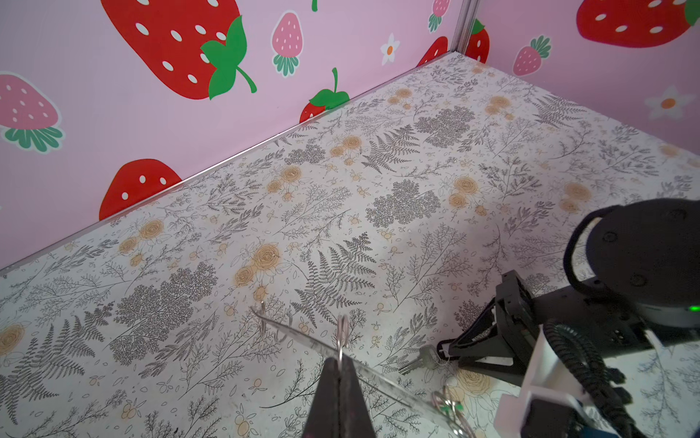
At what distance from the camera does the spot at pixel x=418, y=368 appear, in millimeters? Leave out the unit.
295
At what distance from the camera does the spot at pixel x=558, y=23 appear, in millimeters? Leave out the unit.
562
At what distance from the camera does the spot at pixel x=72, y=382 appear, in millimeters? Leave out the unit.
308
